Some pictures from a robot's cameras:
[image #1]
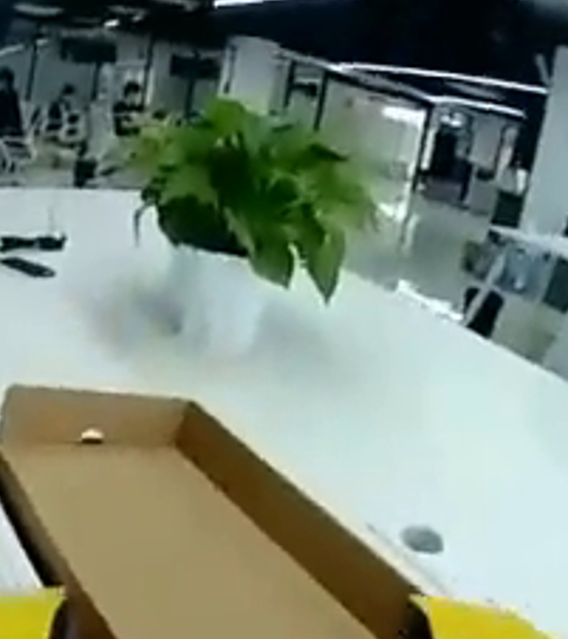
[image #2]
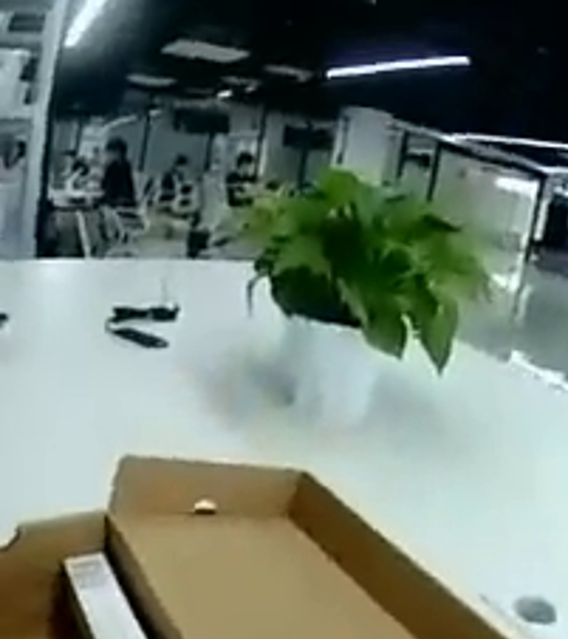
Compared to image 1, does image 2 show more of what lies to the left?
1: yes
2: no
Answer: 1
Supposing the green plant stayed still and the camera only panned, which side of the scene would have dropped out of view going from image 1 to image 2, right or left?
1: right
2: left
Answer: 1
